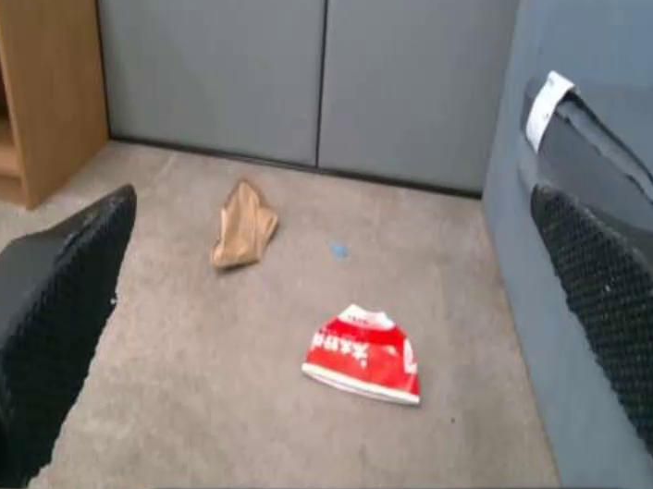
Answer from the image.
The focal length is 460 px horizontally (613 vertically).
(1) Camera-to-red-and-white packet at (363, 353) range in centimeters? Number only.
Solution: 68.0
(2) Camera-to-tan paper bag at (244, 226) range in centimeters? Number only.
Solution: 93.1
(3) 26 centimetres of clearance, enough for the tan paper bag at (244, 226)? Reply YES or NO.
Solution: YES
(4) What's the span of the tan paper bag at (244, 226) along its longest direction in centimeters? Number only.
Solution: 17.2
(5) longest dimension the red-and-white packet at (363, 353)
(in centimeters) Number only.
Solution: 15.9
